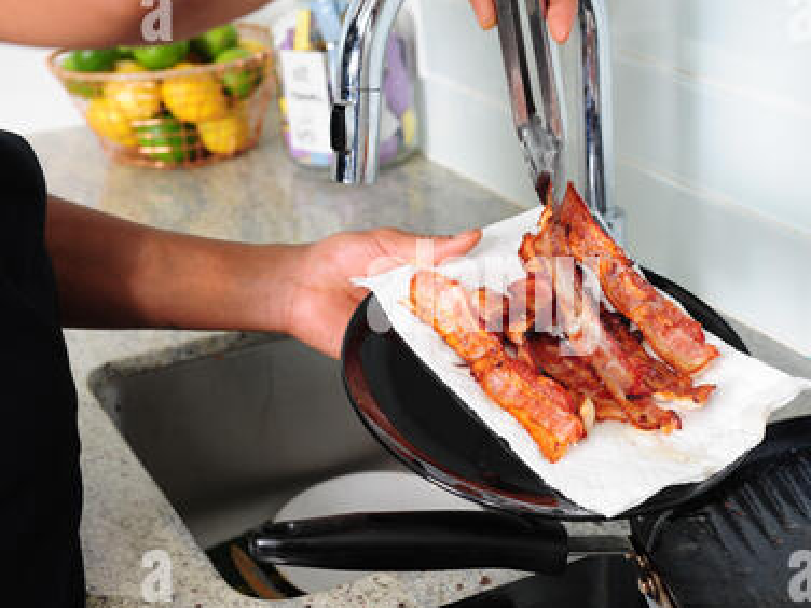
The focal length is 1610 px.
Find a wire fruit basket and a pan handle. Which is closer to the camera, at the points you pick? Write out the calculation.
Wire fruit basket: at (175, 104), depth ≈ 158.5 cm
Pan handle: at (415, 542), depth ≈ 99.0 cm
Depths: 99.0 < 158.5
Closer: pan handle
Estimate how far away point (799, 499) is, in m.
1.00
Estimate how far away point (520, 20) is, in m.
1.08
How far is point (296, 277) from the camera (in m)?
1.23
